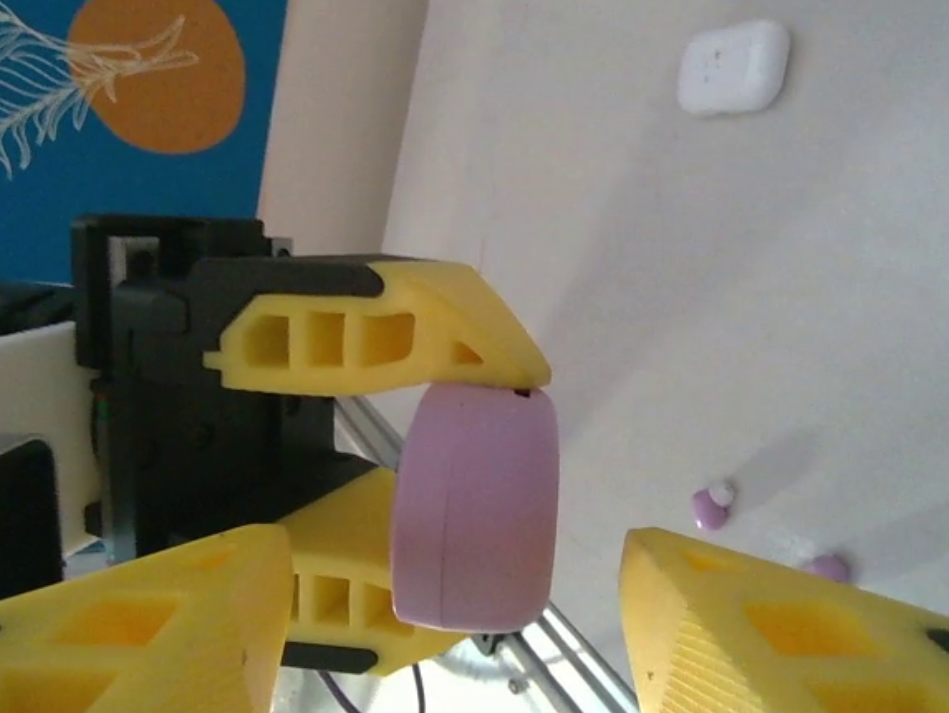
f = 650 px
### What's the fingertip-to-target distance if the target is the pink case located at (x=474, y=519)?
1.1 centimetres

